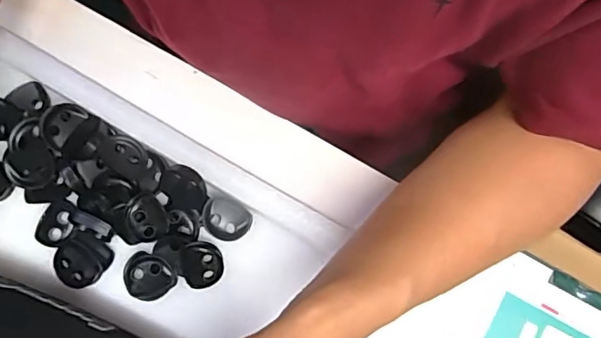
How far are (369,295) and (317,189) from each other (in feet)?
0.521

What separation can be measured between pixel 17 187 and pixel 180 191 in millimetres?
122

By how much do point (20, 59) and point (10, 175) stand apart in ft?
0.279

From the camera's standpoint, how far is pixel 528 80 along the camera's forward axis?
0.319m

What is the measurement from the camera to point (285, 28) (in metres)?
0.307

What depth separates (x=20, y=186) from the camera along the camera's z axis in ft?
1.281

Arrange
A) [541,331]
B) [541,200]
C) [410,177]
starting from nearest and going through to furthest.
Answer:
[541,200], [410,177], [541,331]

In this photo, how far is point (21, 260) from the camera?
0.385m

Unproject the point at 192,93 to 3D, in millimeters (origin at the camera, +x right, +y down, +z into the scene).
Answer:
(-90, -62, 437)

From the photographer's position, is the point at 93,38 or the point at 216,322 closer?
the point at 216,322

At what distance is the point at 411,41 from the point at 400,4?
2.9 centimetres

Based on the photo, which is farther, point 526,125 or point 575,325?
point 575,325

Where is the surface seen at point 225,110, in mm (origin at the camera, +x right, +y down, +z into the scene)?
(-62, -48, 437)

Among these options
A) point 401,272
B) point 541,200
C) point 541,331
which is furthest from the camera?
point 541,331

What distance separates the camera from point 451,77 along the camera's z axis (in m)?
0.383

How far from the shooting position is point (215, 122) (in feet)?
1.433

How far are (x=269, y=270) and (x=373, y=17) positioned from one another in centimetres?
20.6

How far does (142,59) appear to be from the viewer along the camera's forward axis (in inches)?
17.22

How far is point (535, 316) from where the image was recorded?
40.6 centimetres

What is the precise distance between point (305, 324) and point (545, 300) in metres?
0.234

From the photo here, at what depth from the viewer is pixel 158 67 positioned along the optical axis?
0.438 meters

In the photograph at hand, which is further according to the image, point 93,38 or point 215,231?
point 93,38

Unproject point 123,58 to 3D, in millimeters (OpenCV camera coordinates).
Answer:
(-146, -91, 437)
